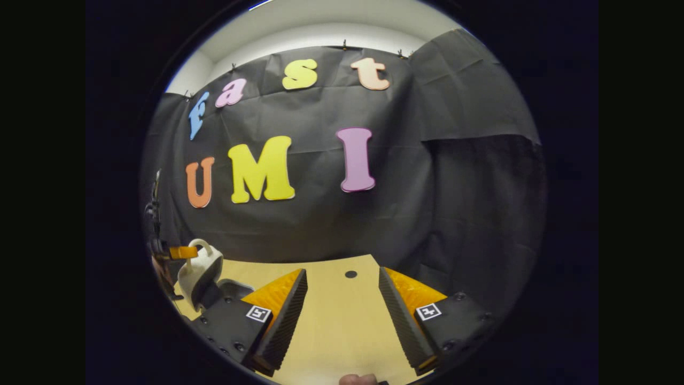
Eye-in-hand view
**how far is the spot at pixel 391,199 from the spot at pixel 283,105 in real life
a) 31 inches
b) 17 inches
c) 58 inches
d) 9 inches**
a)

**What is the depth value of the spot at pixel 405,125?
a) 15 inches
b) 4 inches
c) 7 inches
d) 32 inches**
d)

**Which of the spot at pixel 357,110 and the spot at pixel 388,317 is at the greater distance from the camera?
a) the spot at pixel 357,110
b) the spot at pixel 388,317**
a)

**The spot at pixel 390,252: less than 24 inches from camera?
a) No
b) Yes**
a)

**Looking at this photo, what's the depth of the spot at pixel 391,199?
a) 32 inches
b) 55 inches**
a)

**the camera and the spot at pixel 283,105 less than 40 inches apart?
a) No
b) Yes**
b)

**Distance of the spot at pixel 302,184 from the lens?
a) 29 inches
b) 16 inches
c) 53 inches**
a)

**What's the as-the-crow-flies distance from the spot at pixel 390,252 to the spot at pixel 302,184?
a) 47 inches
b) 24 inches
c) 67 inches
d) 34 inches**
b)

